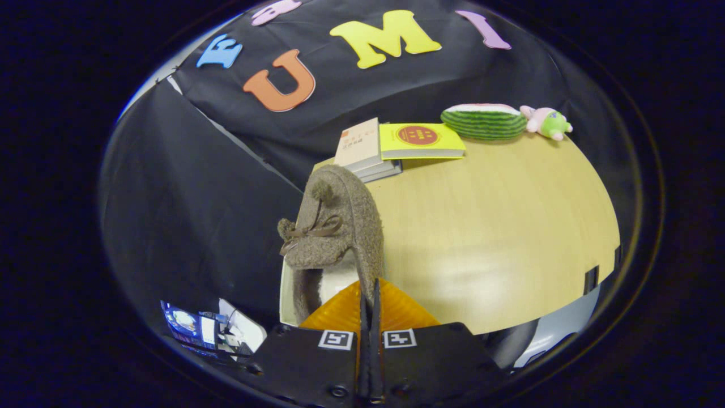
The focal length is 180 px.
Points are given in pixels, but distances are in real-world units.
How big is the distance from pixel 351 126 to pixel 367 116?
0.304 feet

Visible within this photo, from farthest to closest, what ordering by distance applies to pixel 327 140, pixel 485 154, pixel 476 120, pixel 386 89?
pixel 327 140 → pixel 386 89 → pixel 485 154 → pixel 476 120

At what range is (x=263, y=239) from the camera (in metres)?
0.87

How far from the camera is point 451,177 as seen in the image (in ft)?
1.68

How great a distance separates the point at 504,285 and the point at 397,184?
464 millimetres

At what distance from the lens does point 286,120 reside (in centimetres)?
70.9

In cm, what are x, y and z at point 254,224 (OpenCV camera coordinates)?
(-60.8, 11.1, 83.6)

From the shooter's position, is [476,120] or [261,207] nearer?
[476,120]

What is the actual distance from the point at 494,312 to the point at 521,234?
218 millimetres

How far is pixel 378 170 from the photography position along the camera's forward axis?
1.890 feet

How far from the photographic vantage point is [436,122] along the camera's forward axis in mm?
713

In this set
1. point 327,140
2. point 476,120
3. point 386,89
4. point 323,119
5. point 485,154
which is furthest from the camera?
point 327,140

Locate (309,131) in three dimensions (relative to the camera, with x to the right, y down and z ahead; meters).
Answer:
(-0.279, -0.407, 0.775)

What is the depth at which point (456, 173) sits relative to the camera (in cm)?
51.2

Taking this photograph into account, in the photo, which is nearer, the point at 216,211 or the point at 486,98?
the point at 486,98

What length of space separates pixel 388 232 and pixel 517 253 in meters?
0.35

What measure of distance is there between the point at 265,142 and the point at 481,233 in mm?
1040

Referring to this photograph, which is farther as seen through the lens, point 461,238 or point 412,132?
point 412,132

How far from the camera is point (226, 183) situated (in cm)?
69.5

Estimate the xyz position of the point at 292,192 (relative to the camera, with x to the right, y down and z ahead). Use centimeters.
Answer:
(-46.6, -9.3, 106.3)

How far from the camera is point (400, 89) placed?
0.59m

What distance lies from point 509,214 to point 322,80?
0.84 meters

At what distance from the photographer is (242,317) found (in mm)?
588
